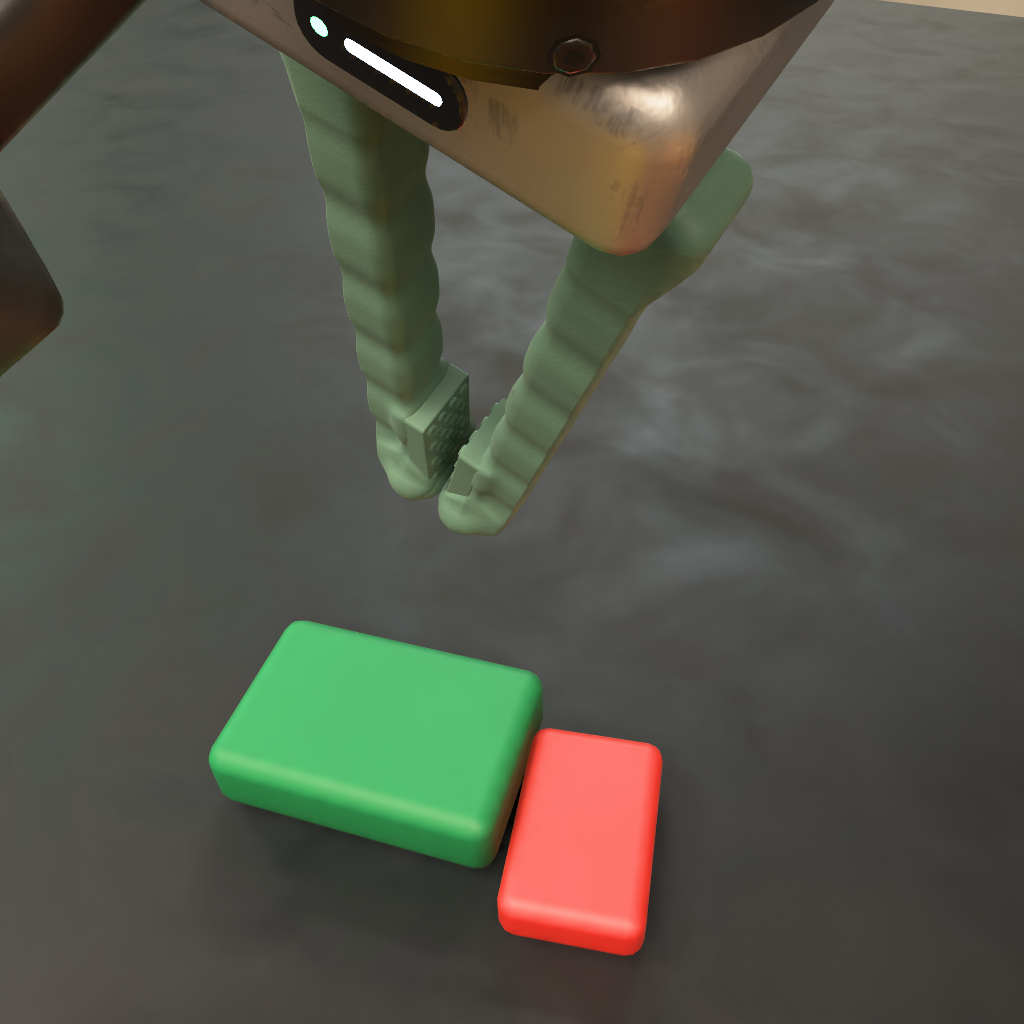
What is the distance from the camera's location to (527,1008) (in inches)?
9.71

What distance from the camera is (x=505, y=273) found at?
21.03 inches

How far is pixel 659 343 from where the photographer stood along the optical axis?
47.6 cm

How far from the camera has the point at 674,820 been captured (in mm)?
284

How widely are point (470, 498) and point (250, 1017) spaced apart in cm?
14.9

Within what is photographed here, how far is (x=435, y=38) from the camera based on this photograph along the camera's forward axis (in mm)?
71

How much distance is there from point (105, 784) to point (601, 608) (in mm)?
176

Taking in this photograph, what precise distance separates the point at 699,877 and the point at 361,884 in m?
0.097

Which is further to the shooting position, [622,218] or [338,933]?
[338,933]

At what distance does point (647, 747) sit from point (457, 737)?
5.7cm

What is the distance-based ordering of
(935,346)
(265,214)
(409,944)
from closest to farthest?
(409,944), (935,346), (265,214)

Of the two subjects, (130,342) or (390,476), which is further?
(130,342)

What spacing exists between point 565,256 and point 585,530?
9.02 inches

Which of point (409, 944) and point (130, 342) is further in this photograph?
point (130, 342)

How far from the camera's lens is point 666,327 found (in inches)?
19.16

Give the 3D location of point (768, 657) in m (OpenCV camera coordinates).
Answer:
(0.089, 0.051, 0.328)

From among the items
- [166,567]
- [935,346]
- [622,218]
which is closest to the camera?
[622,218]

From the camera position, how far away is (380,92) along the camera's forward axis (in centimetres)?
9.0

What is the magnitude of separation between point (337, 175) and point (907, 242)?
0.489 meters

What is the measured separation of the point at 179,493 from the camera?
40.3 centimetres

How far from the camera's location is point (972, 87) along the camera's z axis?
2.371 ft

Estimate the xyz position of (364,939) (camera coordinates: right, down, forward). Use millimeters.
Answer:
(-41, 118, 261)

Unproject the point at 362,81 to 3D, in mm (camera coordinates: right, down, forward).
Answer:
(-14, -41, 90)
